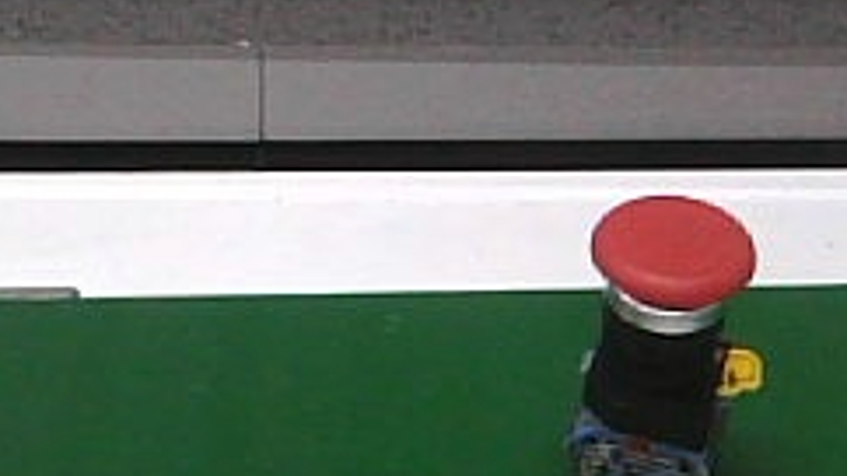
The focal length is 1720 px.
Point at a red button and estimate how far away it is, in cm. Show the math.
Position in the image: (673, 250)
Endpoints: (593, 253), (754, 253)
Apparent size = 754 − 593 = 161 px
Physical size ≈ 3.8 cm
Distance = focal length × physical size / apparent size = 1720 × 3.8 / 161 = 40.6 cm
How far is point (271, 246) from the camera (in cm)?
63.9
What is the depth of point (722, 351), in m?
0.416
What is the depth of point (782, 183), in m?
0.690
